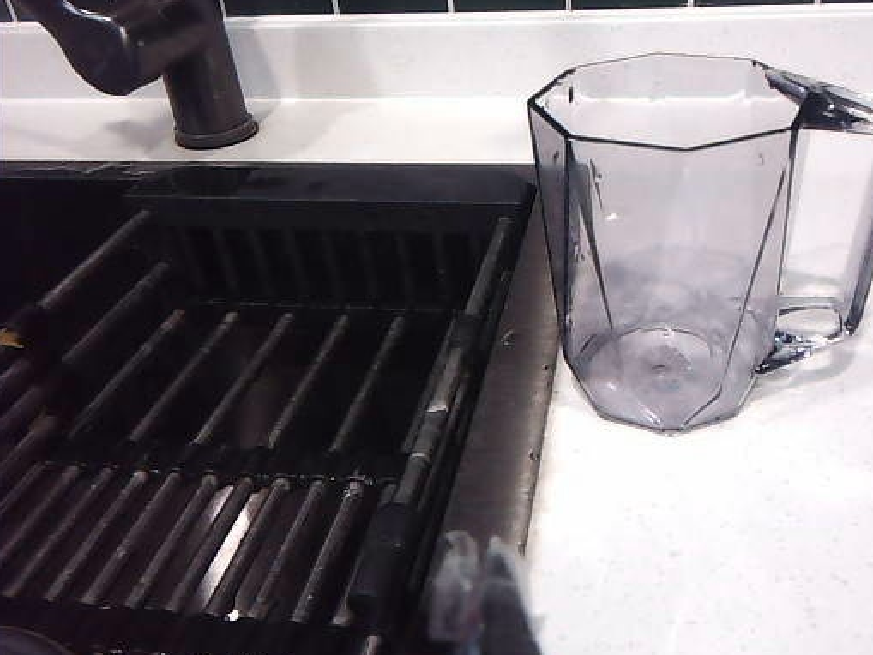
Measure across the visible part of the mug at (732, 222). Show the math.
Real size ≈ 10.3 cm
Edge pixels: (709, 57), (755, 378)
Size in pixels = √((755 - 709)² + (378 - 57)²) = 324 px
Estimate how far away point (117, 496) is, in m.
0.32
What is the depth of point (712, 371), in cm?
24.1
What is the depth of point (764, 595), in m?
0.20
